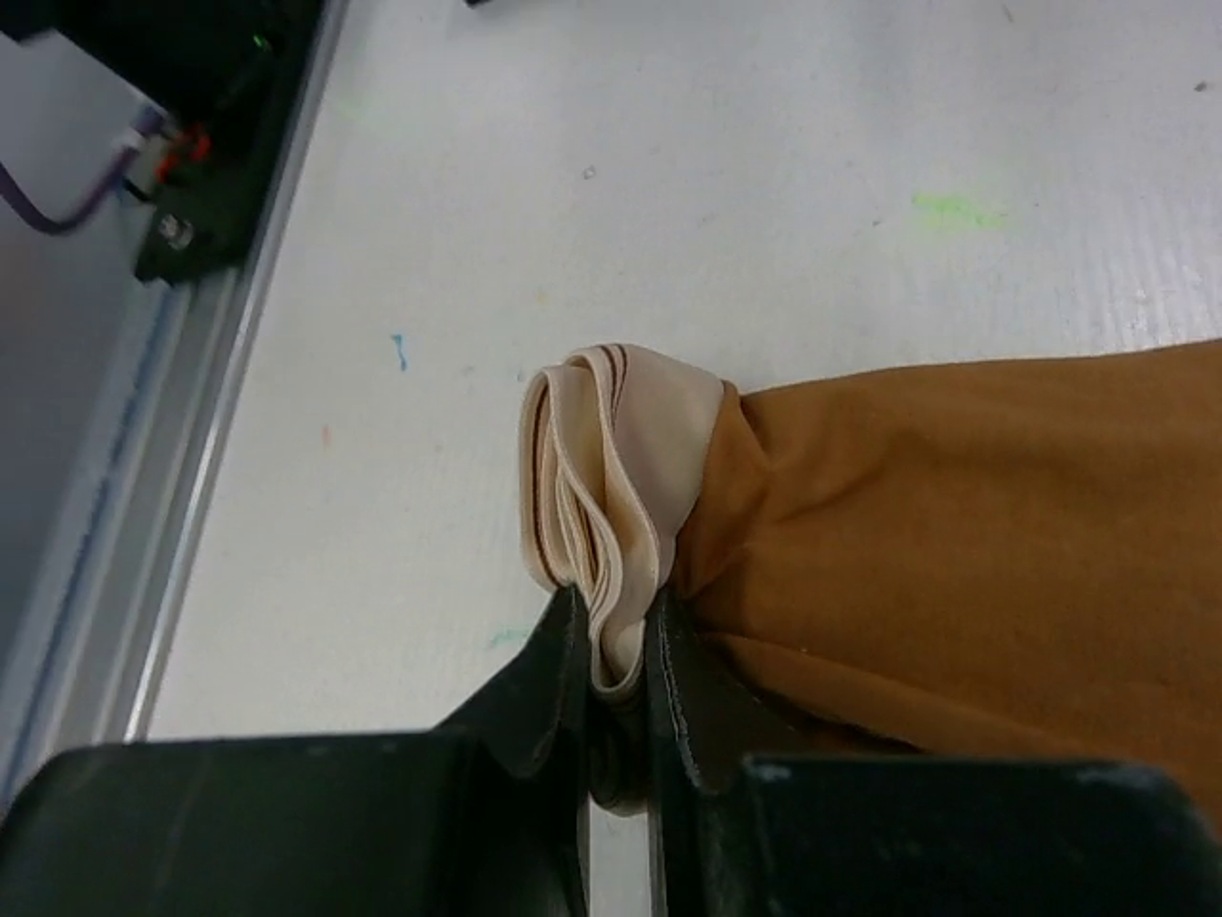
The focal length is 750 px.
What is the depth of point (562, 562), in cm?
14.4
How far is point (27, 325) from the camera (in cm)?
39.5
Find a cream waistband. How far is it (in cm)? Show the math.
Location: (613, 478)
Endpoints: (521, 493), (675, 537)
Apparent span = √((675 - 521)² + (537 - 493)²) = 160 px
Real span ≈ 3.2 cm
Depth = focal length · real span / apparent span = 750 · 3.2 / 160 = 15.0 cm
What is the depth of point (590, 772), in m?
0.123
